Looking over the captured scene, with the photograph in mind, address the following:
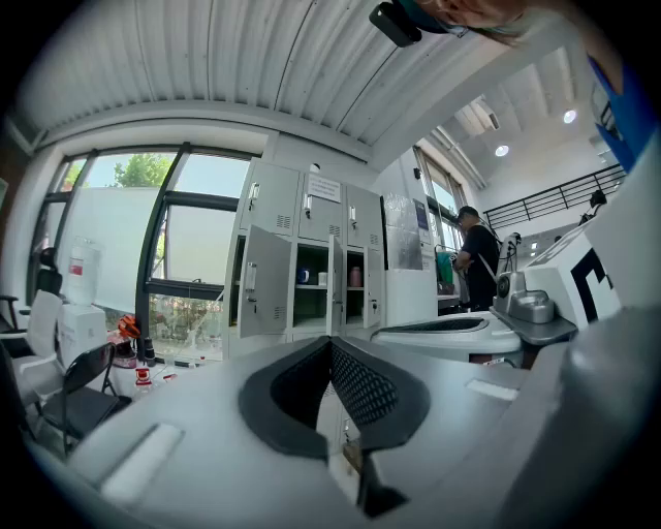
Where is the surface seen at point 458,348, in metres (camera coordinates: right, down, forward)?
(0.068, 0.046, 0.063)

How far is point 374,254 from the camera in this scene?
89.4 centimetres

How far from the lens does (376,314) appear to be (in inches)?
31.18

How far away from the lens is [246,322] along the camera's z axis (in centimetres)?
50.1

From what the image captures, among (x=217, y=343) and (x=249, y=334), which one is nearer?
(x=249, y=334)

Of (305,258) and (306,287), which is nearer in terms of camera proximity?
(306,287)

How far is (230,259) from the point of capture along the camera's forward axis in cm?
64.0

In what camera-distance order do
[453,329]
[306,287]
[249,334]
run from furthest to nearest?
[306,287], [249,334], [453,329]

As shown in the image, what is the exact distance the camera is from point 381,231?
1058 mm

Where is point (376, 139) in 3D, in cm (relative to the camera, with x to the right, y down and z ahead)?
(58.4, -154.7, 163.4)

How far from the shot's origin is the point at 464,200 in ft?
14.435

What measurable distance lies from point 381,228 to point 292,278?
0.705m

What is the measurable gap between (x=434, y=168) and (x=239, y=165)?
4.858m

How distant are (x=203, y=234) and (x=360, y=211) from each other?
1453 millimetres

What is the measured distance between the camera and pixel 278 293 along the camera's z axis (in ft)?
2.201

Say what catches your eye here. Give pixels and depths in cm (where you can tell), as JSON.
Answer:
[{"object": "blue cup", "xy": [302, 276], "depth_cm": 83.8}, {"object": "window", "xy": [135, 239]}, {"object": "person", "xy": [477, 259]}]

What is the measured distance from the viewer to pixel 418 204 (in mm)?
2130

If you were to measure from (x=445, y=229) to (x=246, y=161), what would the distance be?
4.046m
